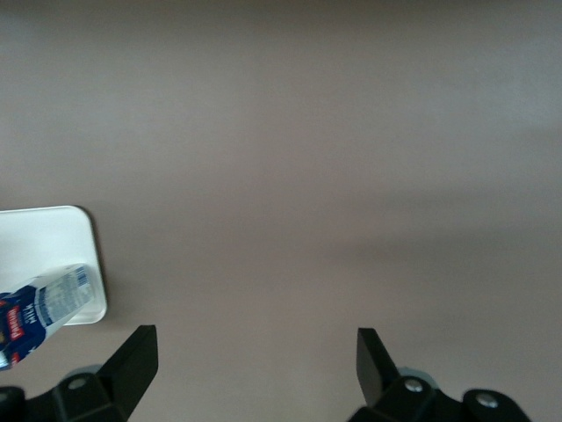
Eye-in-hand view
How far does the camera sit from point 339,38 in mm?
I'd estimate 529 mm.
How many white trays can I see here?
Just one
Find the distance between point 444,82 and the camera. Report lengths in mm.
540 mm.
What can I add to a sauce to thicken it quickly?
A cornstarch and water slurry
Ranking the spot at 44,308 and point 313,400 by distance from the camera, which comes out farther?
Looks like point 313,400.
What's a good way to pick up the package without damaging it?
Grip it gently around the middle so you don't crush or tear it.
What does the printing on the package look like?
It has a dark blue area with a red label and white lettering, next to a pale panel of small print.
